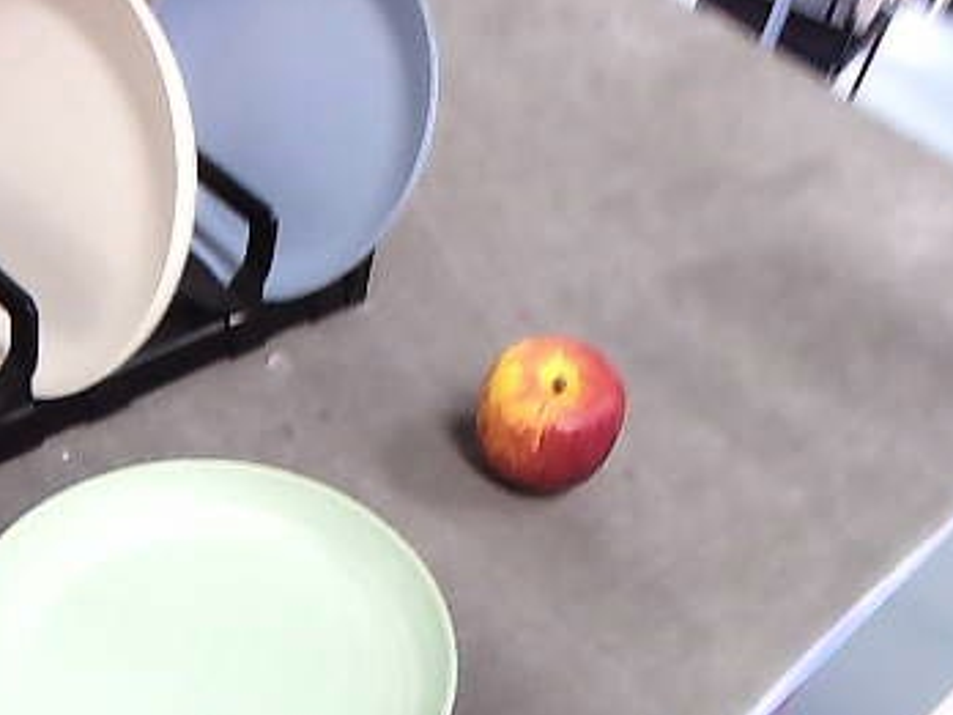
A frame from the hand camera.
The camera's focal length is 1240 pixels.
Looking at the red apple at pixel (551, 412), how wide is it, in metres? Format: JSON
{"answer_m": 0.073}
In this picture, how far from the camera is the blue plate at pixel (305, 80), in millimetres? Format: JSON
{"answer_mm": 659}
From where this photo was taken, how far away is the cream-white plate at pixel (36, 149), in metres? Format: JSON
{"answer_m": 0.586}
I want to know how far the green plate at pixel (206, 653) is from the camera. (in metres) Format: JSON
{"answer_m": 0.522}
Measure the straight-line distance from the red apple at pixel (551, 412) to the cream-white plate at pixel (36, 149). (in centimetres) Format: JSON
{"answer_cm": 27.2}
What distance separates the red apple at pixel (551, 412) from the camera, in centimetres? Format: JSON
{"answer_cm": 59.5}
